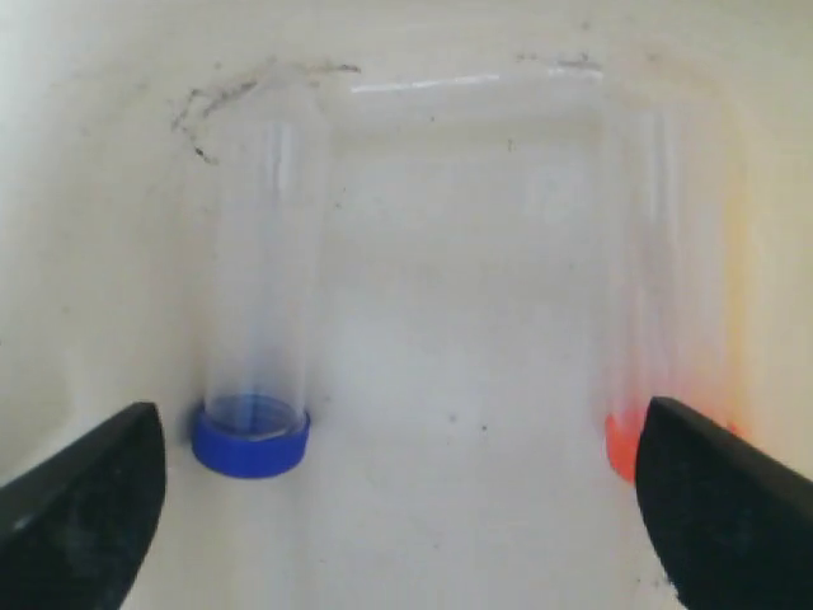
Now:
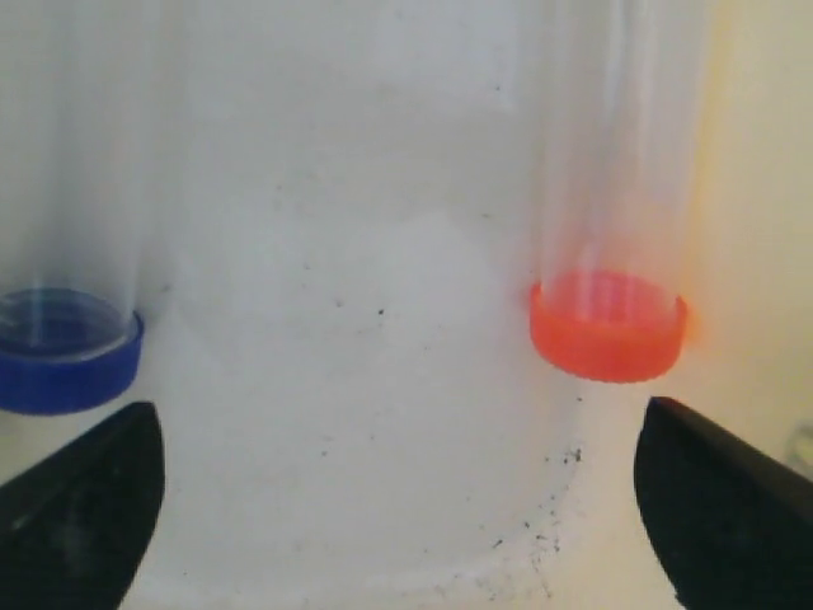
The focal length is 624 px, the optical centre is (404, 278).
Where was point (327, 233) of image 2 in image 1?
[527, 369]
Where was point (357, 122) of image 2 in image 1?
[549, 288]
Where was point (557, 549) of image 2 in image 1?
out of view
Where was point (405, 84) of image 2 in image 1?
[584, 259]
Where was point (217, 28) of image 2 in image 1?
[453, 234]
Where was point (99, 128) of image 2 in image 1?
[374, 303]
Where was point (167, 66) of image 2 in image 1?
[419, 260]
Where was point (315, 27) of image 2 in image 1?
[518, 227]
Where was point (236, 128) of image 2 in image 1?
[463, 297]
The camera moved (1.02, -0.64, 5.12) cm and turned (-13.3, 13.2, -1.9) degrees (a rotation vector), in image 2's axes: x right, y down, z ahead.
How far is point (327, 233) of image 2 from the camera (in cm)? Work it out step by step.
Match in image 1: (527, 369)
Lens distortion: small
With the camera's turn undone = (527, 369) rotated by (13.3, -13.2, 1.9) degrees = (380, 224)
Disparity in x = 380 − 327 = 53 px
Pixels from centre = 380 − 404 = -24 px
Depth = (focal length × move right − pixels from centre × move ahead) ÷ disparity = (624 × 1.02 − (-24) × 5.12) ÷ 53 = (636.48 − (-122.88)) ÷ 53 = 759.36 ÷ 53 = 14.3 cm
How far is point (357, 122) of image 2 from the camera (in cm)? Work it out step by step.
Match in image 1: (549, 288)
Lens distortion: small
With the camera's turn undone = (549, 288) rotated by (13.3, -13.2, 1.9) degrees = (406, 145)
Disparity in x = 406 − 357 = 49 px
Pixels from centre = 406 − 404 = 2 px
Depth = (focal length × move right − pixels from centre × move ahead) ÷ disparity = (624 × 1.02 − 2 × 5.12) ÷ 49 = (636.48 − 10.24) ÷ 49 = 626.24 ÷ 49 = 12.8 cm
